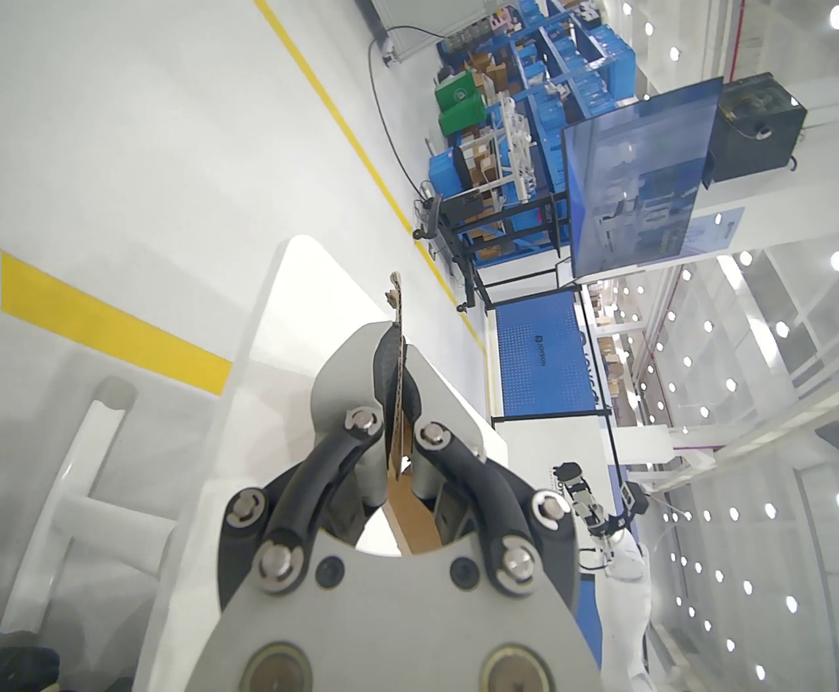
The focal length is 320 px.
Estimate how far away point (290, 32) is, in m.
1.327
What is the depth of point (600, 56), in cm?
299.3
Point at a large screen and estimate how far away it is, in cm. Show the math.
Position in the image: (630, 195)
Edges: (568, 186), (702, 175)
Apparent size = √((702 - 568)² + (186 - 175)²) = 134 px
Real size ≈ 80.8 cm
Depth = focal length × real size / apparent size = 320 × 80.8 / 134 = 193.0 cm
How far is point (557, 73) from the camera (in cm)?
352.3
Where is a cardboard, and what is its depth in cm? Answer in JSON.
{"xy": [401, 386], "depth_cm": 11.4}
